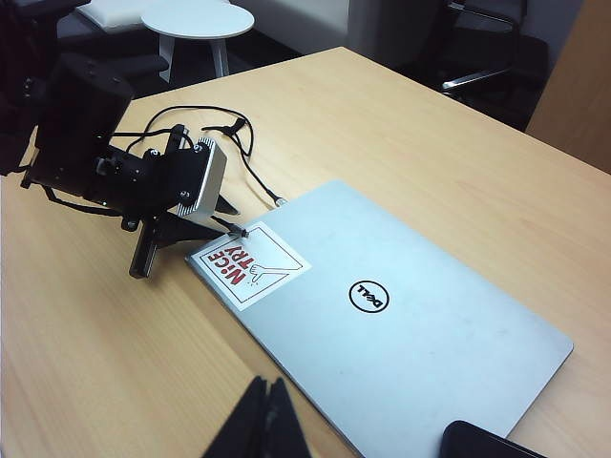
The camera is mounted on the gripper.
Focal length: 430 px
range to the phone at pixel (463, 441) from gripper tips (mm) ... 284
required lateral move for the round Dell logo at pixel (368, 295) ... right
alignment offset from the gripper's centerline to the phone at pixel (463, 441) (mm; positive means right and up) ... (119, -221)
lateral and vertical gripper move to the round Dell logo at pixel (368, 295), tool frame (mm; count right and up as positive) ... (60, -202)
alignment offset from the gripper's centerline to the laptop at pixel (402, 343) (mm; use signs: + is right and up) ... (87, -214)
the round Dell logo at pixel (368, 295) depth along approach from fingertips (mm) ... 272
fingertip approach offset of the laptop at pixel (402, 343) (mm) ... 221
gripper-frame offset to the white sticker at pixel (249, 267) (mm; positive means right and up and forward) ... (-60, -187, 296)
